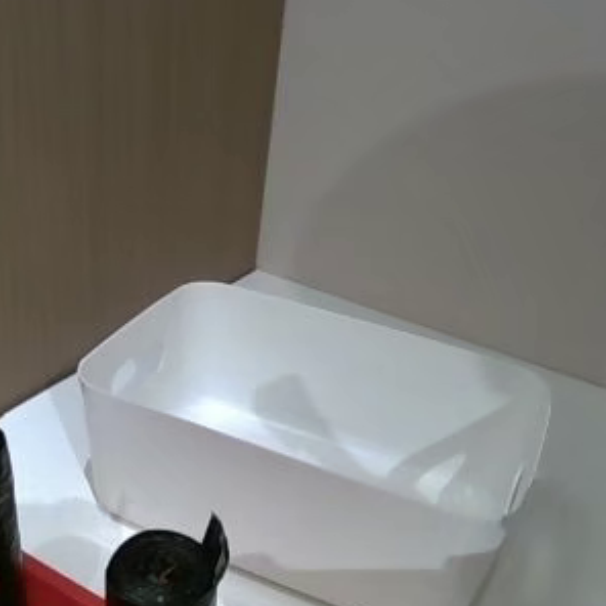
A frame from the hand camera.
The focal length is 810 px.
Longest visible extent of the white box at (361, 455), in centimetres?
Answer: 33 centimetres
